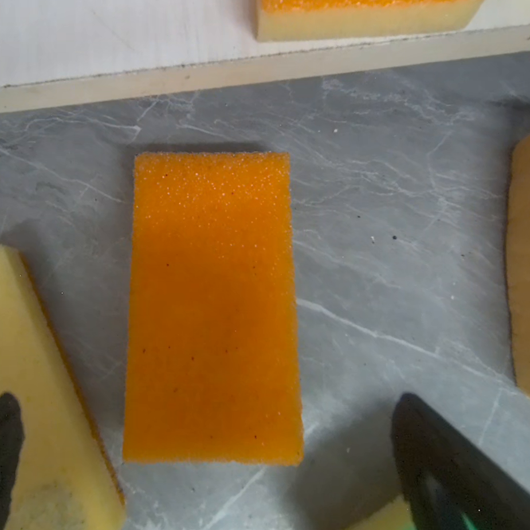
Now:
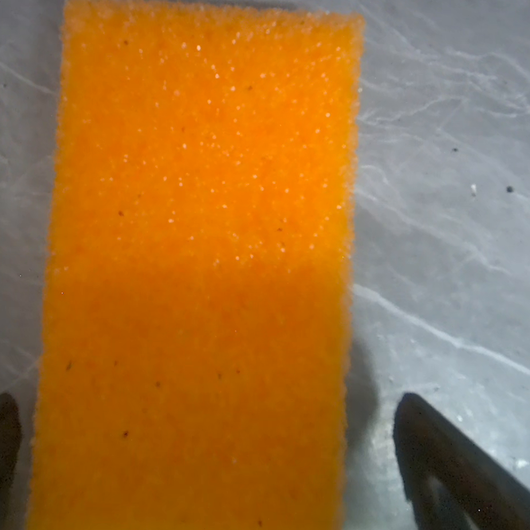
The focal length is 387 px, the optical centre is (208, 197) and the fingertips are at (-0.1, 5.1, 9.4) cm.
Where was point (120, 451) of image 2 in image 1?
[173, 398]
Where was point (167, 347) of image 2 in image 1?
[196, 337]
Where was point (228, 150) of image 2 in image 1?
[223, 226]
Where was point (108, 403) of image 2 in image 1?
[165, 370]
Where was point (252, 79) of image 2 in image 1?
[233, 188]
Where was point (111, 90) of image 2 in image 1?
[160, 200]
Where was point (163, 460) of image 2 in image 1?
[198, 402]
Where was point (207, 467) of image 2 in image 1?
[223, 405]
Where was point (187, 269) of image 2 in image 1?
[205, 292]
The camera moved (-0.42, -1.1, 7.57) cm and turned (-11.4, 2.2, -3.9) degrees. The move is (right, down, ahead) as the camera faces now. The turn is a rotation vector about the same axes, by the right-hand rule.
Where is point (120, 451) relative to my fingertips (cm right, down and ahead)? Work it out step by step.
Same point in image 1: (173, 398)
Lens distortion: small
With the camera's turn undone = (173, 398) rotated by (11.4, -2.2, 3.9) degrees = (151, 306)
Disparity in y = 306 - 451 = -145 px
Pixels from centre = 306 - 197 = 109 px
Depth = (focal length × move down - pixels from centre × move ahead) / disparity = (387 × (-1.1) - 109 × 7.57) / (-145) = (-425.7 - 825.13) / (-145) = -1250.83 / (-145) = 8.6 cm
Right of the camera ≈ -2.0 cm
Down from the camera ≈ 5.3 cm
Offset = (right, down, depth) - fingertips = (-2.0, 5.3, 8.6) - (-0.1, 5.1, 9.4) = (-1.9, 0.2, -0.8) cm
Between the fingers? yes
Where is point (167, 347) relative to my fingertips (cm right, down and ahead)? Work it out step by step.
Same point in image 1: (196, 337)
Lens distortion: small
With the camera's turn undone = (196, 337) rotated by (11.4, -2.2, 3.9) degrees = (176, 253)
Disparity in y = 253 - 347 = -94 px
Pixels from centre = 253 - 197 = 56 px
Depth = (focal length × move down - pixels from centre × move ahead) / disparity = (387 × (-1.1) - 56 × 7.57) / (-94) = (-425.7 - 423.92) / (-94) = -849.62 / (-94) = 9.0 cm
Right of the camera ≈ -0.9 cm
Down from the camera ≈ 3.3 cm
Offset = (right, down, depth) - fingertips = (-0.9, 3.3, 9.0) - (-0.1, 5.1, 9.4) = (-0.8, -1.8, -0.4) cm
Between the fingers? maybe
